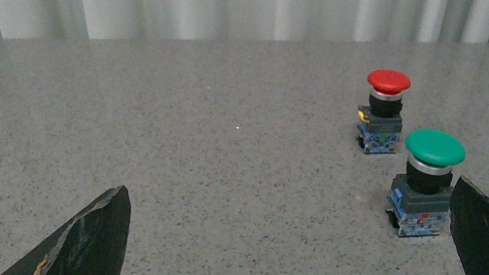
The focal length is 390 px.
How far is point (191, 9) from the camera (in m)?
0.641
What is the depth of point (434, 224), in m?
0.281
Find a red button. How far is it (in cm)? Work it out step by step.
Pixel: (389, 83)
Opposite edges: (368, 82), (410, 82)
Size in the image = 410 - 368 = 42 px
Physical size: about 3.7 cm
Distance from the camera = focal length * physical size / size in the image = 390 * 3.7 / 42 = 34.4 cm
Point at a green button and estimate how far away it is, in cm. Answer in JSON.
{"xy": [435, 147], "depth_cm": 26.0}
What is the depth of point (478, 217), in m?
0.086
